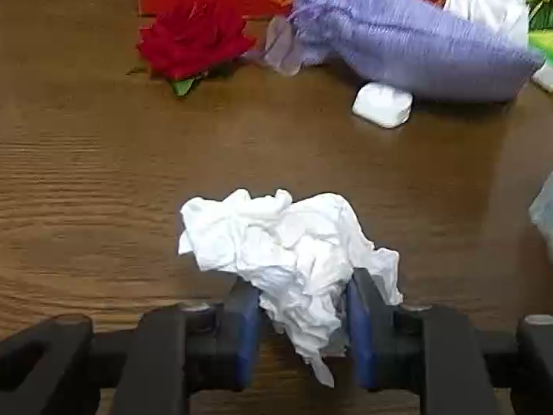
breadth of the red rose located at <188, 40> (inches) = 2
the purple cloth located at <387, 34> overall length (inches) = 5
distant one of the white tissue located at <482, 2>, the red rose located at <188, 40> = white tissue
